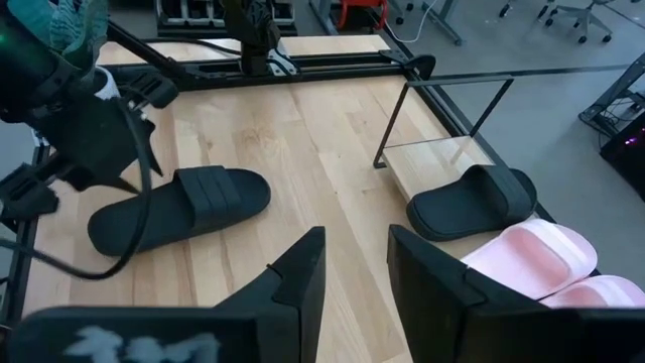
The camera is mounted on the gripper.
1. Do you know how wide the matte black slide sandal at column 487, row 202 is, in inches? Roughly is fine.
Roughly 4 inches
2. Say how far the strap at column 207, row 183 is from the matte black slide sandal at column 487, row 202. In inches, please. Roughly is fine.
Roughly 16 inches
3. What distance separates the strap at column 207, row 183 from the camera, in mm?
Roughly 454 millimetres
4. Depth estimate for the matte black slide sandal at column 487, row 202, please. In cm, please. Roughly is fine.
Roughly 48 centimetres
